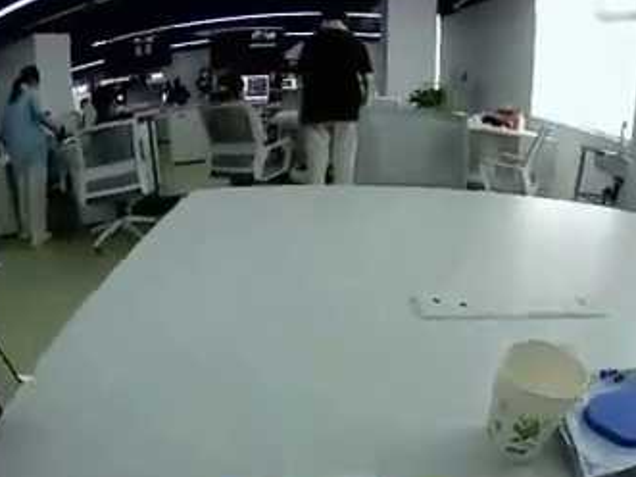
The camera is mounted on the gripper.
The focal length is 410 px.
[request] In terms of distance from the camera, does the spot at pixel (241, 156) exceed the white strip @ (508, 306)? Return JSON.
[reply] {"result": true}
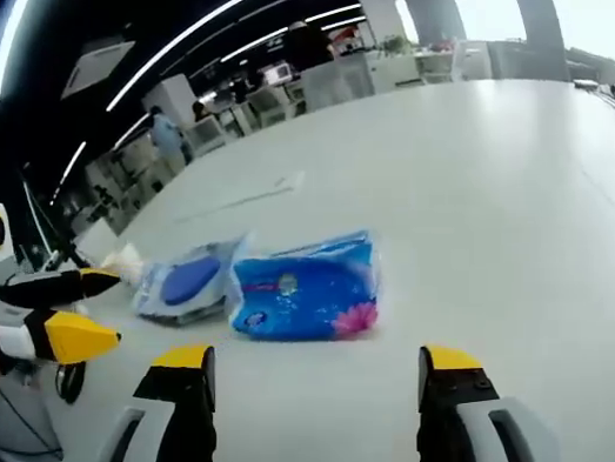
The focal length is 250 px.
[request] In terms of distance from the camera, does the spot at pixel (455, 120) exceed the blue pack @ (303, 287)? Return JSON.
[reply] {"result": true}
